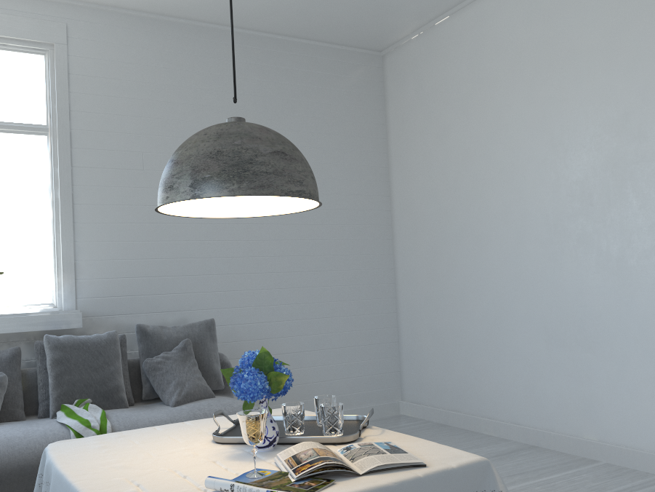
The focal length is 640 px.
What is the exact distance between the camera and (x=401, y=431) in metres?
5.62

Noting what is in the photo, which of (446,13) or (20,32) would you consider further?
(446,13)

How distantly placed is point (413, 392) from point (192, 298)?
2.36 meters

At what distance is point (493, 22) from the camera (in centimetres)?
531

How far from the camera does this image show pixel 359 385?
6222mm

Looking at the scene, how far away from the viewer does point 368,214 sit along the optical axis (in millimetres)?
6444

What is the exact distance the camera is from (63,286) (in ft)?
16.3

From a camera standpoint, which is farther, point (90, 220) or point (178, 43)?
point (178, 43)

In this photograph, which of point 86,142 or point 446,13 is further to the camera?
point 446,13

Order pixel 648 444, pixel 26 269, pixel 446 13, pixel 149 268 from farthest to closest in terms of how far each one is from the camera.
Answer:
pixel 446 13, pixel 149 268, pixel 26 269, pixel 648 444

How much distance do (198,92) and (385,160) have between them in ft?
6.60

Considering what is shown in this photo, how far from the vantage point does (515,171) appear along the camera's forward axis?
5.11 m

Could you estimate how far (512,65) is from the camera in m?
5.13

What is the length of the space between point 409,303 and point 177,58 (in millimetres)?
3107

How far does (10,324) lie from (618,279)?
4.19 meters

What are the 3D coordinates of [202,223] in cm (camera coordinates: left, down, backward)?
(108, -20, -558)

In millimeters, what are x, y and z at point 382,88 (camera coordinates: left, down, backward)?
(-560, -1614, -6655)

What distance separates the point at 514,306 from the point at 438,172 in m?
1.48

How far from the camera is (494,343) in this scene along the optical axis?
532cm

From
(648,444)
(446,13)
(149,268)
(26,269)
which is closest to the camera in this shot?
(648,444)

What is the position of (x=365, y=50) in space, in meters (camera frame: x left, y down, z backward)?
(-0.38, -1.97, -6.56)

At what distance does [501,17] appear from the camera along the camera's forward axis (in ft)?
17.2

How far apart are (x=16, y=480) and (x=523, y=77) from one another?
4.40m
